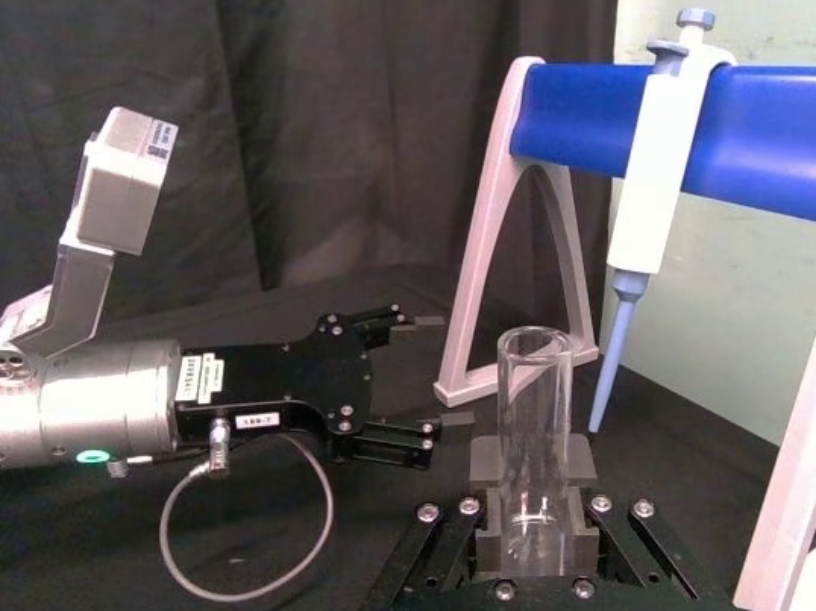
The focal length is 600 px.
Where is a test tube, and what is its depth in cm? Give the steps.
Pixel: (531, 482)
Opposite edges: (499, 451), (566, 451)
Span in the image = 566 − 499 = 67 px
True span ≈ 1.6 cm
Depth = focal length × true span ÷ span in the image = 600 × 1.6 ÷ 67 = 14.3 cm
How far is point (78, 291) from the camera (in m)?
0.238
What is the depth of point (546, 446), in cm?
13.8
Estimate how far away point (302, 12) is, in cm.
66.3
